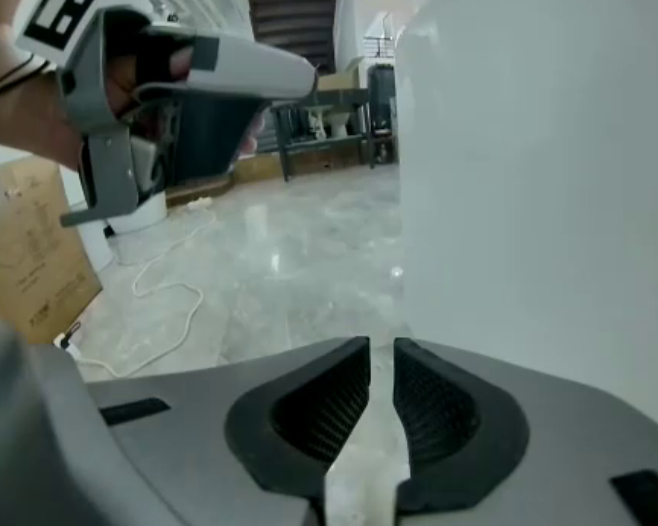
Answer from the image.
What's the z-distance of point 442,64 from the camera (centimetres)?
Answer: 16.9 cm
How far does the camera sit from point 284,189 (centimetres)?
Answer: 207.7 cm
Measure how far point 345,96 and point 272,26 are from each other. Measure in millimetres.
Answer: 2422 mm
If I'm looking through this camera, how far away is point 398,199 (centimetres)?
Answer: 130.5 cm
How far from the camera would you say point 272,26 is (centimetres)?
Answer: 256.3 cm
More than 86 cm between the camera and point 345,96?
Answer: yes
